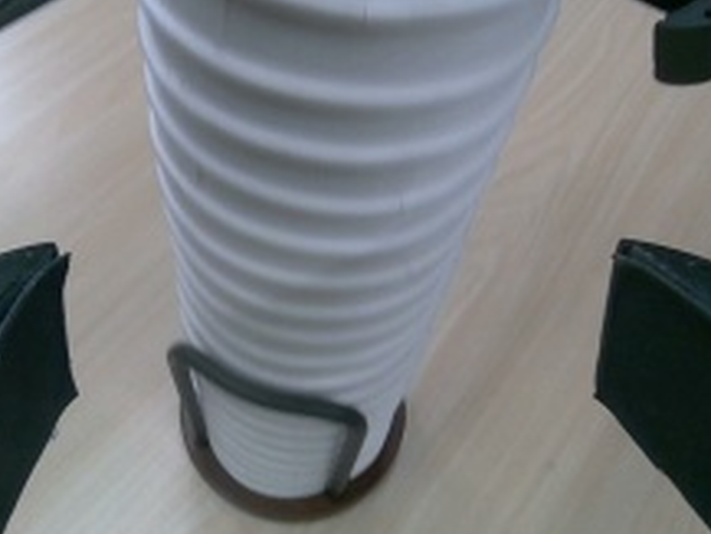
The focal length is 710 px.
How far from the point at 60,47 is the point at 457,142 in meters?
0.420

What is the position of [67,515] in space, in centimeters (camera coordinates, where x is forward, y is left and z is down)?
(30.8, 12.9, 11.1)

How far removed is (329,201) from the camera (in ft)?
0.482

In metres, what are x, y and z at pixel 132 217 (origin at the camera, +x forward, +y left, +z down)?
(0.402, 0.130, -0.029)

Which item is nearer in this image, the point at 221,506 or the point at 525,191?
the point at 221,506

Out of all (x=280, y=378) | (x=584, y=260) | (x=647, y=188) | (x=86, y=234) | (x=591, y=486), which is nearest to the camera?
(x=280, y=378)

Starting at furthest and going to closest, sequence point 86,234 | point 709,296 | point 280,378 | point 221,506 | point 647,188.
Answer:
point 647,188
point 86,234
point 221,506
point 280,378
point 709,296

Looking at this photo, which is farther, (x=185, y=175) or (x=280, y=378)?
(x=280, y=378)

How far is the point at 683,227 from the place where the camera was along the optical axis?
0.465 metres

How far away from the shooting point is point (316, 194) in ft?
0.478

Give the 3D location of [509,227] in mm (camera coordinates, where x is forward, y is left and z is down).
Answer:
(441, -90, -24)

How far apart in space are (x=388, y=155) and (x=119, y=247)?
0.288 meters

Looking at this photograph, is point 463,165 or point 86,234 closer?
point 463,165

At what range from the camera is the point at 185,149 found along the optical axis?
146mm

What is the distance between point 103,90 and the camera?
0.456 m

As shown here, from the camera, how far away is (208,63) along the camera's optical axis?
123mm

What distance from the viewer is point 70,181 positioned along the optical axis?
16.12 inches

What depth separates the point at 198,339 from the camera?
0.224m

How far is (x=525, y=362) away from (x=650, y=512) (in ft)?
0.289

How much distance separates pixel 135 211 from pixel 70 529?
179 mm

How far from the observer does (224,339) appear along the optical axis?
20.6 cm

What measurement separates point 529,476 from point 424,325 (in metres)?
0.170

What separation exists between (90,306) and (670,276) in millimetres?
331
